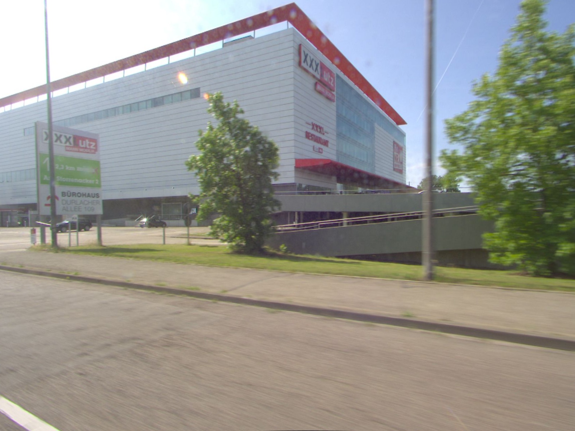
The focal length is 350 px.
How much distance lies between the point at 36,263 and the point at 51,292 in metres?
5.32

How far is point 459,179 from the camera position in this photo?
1122 centimetres

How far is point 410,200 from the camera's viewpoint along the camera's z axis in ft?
81.7

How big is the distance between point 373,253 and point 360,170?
4493cm

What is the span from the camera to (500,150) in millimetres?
9753

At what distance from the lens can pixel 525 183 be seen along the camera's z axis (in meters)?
9.97

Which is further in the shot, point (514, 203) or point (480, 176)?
point (480, 176)

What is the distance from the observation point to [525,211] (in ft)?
30.6

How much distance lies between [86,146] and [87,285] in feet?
43.3

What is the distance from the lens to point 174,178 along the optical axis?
63.3m

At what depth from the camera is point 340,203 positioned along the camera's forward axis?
90.8 ft

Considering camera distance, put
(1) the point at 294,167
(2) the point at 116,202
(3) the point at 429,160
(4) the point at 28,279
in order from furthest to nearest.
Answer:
(2) the point at 116,202 → (1) the point at 294,167 → (4) the point at 28,279 → (3) the point at 429,160

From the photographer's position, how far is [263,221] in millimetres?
16983

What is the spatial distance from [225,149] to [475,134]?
8842 millimetres

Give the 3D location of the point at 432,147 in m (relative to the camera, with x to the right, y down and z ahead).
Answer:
(3.07, -1.39, 7.33)

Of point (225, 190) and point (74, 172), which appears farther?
point (74, 172)

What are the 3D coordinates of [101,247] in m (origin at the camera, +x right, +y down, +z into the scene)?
(-8.71, 1.45, 17.02)

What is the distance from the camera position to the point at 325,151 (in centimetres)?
5995

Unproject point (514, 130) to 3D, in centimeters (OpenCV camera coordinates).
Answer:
(552, -199, 833)

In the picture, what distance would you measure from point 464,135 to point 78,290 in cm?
1083

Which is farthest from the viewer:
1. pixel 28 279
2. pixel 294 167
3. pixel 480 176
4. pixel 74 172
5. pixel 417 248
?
pixel 294 167

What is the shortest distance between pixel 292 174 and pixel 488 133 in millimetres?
41897

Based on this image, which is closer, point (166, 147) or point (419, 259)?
point (419, 259)
